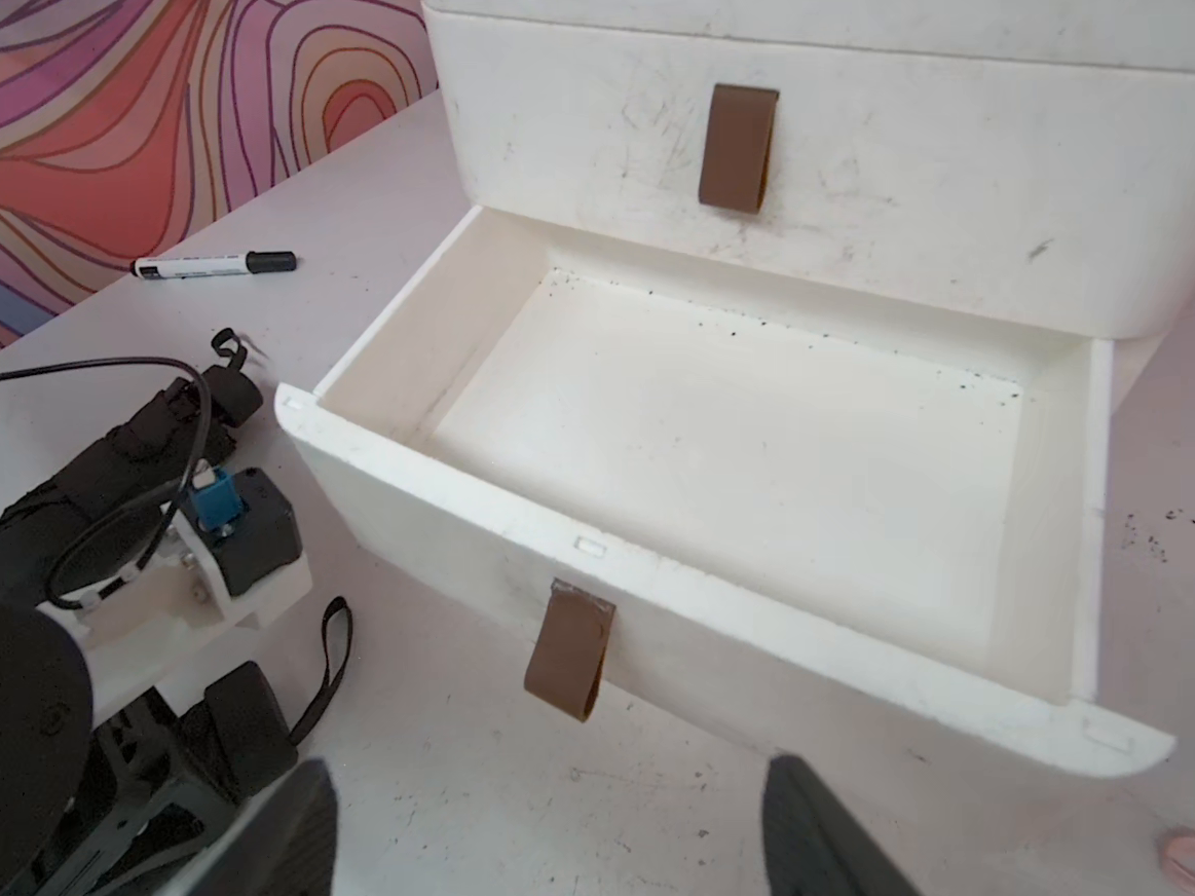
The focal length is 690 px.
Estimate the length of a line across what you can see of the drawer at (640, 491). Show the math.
Physical size ≈ 25.1 cm
Edge pixels: (278, 413), (1099, 590)
Size in the image = √((1099 − 278)² + (590 − 413)²) = 840 px
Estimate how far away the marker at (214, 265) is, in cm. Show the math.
Physical size ≈ 14.1 cm
Edge pixels: (132, 270), (297, 260)
Size in the image = √((297 − 132)² + (270 − 260)²) = 165 px
Depth = focal length × physical size / size in the image = 690 × 14.1 / 165 = 59.0 cm
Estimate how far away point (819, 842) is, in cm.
7.6
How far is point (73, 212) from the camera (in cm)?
61.1
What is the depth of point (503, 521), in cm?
20.8
